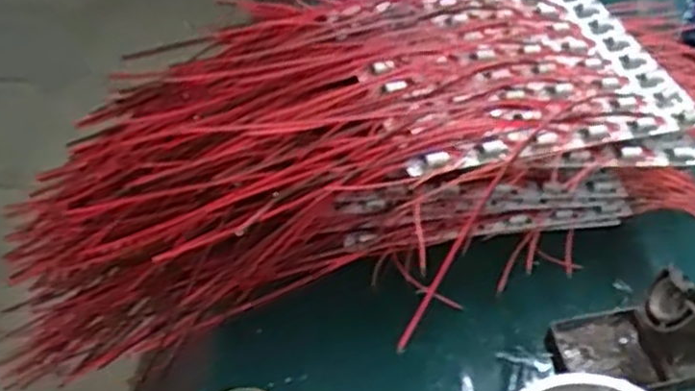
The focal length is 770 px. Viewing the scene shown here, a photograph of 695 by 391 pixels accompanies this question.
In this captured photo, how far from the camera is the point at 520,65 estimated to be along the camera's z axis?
570 millimetres

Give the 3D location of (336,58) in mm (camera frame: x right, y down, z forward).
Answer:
(-6, -98, 569)

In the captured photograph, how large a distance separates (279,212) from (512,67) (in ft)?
0.658

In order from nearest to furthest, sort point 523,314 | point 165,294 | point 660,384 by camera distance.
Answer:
point 660,384, point 523,314, point 165,294

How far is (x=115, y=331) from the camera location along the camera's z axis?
2.100 ft

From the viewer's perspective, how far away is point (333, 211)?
57.2 centimetres

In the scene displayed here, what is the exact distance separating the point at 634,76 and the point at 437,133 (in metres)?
0.186

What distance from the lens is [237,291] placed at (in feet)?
1.990

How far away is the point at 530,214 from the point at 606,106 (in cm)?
10.7

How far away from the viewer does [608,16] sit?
0.648 meters

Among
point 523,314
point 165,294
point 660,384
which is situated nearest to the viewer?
point 660,384

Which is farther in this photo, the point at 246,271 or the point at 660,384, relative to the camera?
the point at 246,271

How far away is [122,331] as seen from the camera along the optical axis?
2.098 feet

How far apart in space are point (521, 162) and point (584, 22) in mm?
194

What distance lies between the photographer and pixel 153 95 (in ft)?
1.975

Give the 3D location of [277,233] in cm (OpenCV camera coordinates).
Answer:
(-5.0, 2.8, 57.7)

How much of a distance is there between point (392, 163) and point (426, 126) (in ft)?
0.113

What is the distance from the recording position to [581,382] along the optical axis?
1.540 feet

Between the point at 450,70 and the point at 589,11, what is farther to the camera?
the point at 589,11

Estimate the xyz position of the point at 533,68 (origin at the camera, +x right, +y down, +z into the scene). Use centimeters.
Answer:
(13.9, -9.4, 56.9)

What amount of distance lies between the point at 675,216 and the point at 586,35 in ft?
0.549

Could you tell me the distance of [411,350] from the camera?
0.541 metres

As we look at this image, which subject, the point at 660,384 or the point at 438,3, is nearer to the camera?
the point at 660,384
